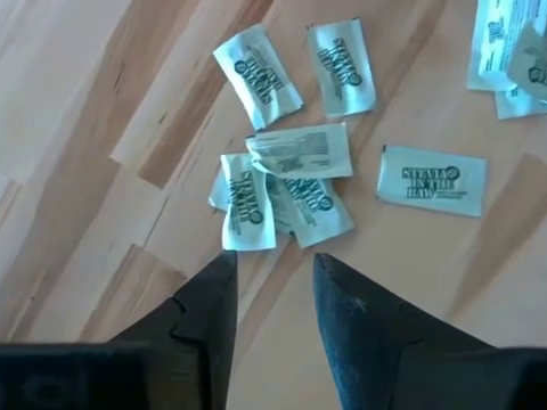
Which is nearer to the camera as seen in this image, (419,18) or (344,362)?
(344,362)

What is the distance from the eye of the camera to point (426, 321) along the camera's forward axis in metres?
0.069

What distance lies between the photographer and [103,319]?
0.236m

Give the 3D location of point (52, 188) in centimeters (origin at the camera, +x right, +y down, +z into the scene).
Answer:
(-15.2, -1.1, 24.2)

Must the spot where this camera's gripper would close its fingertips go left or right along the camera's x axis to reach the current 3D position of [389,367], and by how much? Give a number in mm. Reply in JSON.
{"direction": "right", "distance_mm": 18}

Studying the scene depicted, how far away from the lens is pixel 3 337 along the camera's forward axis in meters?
0.238

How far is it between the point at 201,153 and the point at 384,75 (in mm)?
126

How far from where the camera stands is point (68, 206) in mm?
241

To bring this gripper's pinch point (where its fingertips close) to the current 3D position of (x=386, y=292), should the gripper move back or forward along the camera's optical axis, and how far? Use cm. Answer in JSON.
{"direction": "back", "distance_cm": 2.8}

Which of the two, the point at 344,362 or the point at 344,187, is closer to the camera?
the point at 344,362

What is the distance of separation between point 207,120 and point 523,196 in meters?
0.200

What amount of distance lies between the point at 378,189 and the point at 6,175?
25.3 cm

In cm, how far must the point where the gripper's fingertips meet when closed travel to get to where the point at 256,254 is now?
12.6

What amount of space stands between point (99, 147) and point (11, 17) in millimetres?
118

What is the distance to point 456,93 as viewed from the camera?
23.6cm

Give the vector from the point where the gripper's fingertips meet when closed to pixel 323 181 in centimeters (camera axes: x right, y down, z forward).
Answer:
(2.8, -3.5, 12.0)

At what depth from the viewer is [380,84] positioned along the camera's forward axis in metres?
0.238

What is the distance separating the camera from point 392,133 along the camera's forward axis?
236 millimetres

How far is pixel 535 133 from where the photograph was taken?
9.16 inches

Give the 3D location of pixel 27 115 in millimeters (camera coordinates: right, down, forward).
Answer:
(-172, -63, 246)

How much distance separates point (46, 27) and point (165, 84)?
0.325 feet

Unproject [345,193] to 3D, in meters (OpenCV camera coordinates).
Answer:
(0.045, -0.007, 0.235)

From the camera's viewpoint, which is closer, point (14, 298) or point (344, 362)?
point (344, 362)

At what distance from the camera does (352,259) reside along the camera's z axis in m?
0.233

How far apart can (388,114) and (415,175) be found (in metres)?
0.042
